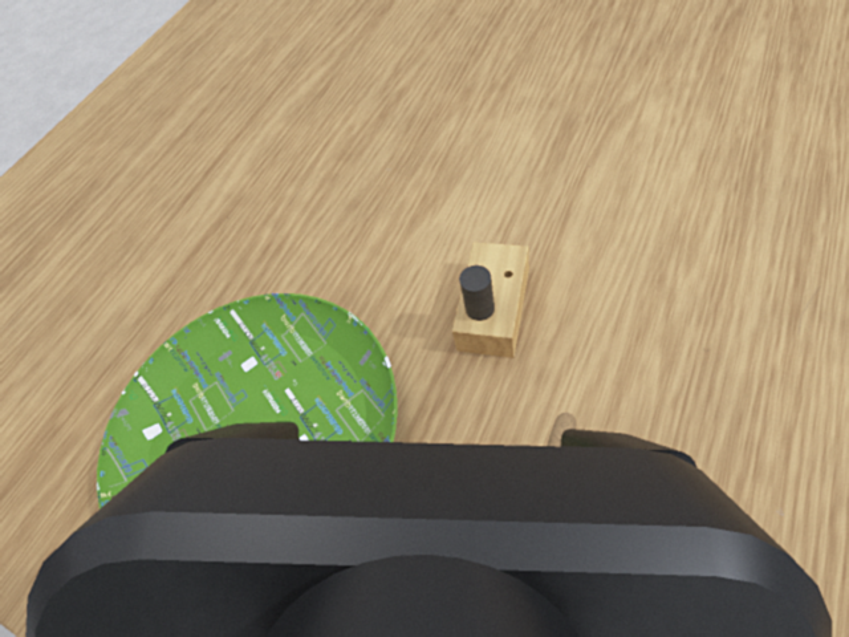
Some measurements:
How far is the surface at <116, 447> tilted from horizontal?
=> ~40 degrees.
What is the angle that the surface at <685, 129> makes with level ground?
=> ~0 degrees.
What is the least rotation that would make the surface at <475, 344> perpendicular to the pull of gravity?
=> ~90 degrees.
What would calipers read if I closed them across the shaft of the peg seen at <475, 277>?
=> ~1.9 cm.
